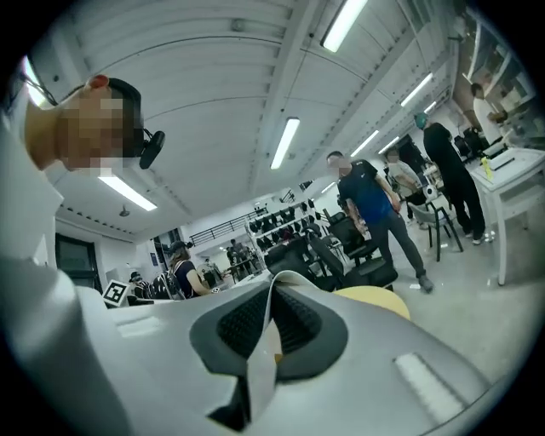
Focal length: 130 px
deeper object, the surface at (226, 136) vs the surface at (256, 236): The surface at (256, 236)
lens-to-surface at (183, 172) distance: 198cm
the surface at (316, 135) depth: 267cm
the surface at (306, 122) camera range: 215cm
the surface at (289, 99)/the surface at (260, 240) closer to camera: The surface at (289, 99)
